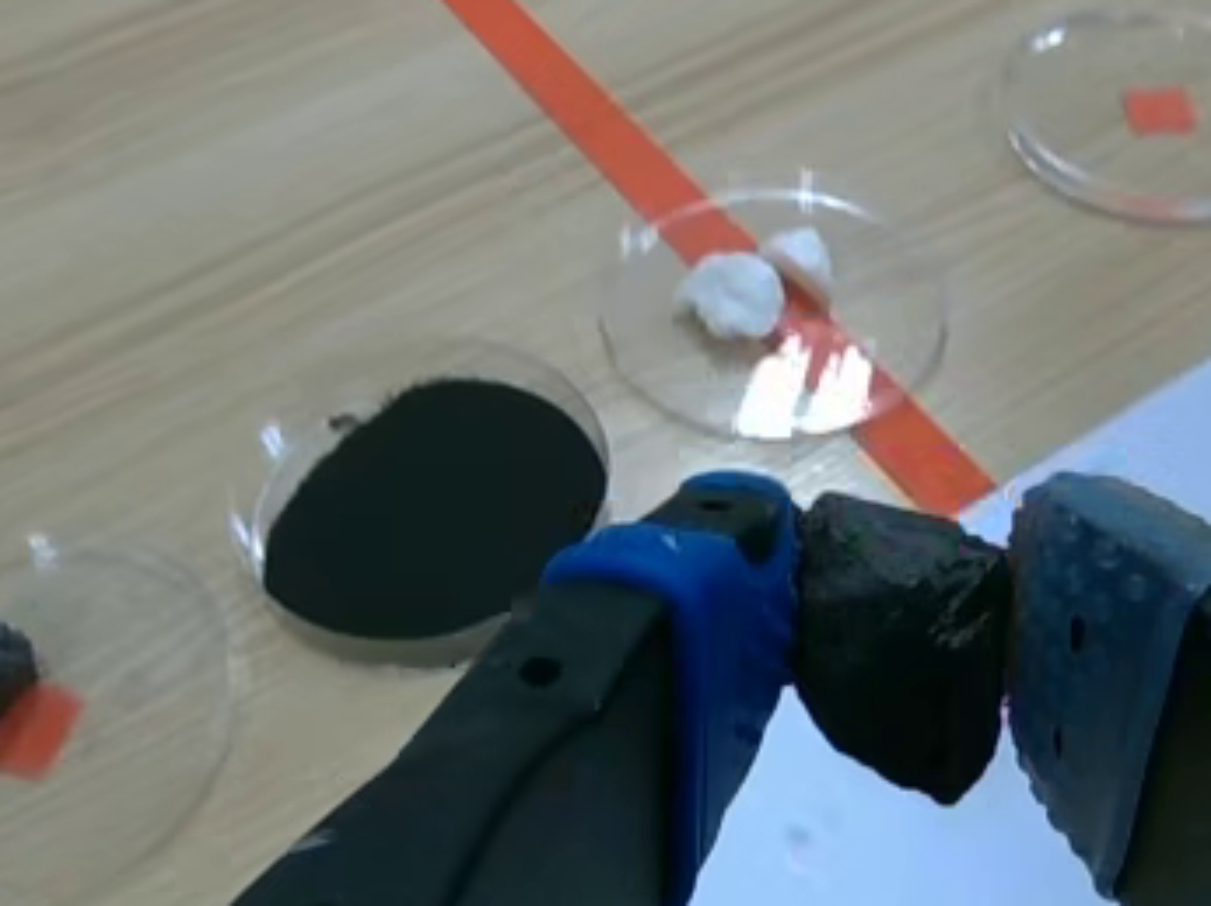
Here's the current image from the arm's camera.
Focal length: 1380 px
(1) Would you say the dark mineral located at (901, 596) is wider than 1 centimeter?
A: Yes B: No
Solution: A
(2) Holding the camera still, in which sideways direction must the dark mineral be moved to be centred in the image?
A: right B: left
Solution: B
